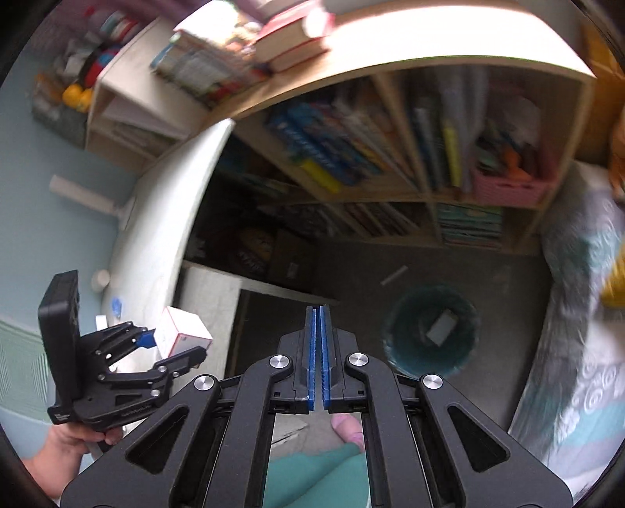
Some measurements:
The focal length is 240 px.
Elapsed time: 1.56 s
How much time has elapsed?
1.56 s
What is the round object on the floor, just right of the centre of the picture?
It is a dark teal bin with something pale inside.
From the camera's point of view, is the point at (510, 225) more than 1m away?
no
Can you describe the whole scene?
The view looks down into a cluttered room with a wooden shelf full of books, a bin on a grey floor and a bed or covered surface on the right. A black gripper with blue-lined fingers fills the bottom of the picture. On the left, a hand holds another black gripper that is grasping a small white box.
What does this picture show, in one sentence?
A wide-angle view of a room with a full bookshelf and a bin, seen past a black gripper, while a second gripper on the left holds a small box.
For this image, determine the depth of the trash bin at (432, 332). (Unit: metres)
0.654m
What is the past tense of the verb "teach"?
Taught
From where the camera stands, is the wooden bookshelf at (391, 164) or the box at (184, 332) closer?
the box
